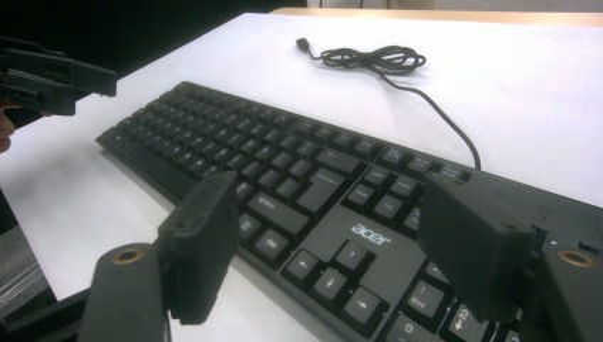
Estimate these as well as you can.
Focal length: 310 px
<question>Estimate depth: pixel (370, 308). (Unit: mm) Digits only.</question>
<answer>145</answer>
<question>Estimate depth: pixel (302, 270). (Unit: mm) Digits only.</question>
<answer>167</answer>
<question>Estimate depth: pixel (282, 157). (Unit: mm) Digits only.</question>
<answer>235</answer>
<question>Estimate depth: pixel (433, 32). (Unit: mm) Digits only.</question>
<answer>392</answer>
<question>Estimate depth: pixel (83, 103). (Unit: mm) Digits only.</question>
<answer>464</answer>
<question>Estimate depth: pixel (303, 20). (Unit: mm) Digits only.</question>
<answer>535</answer>
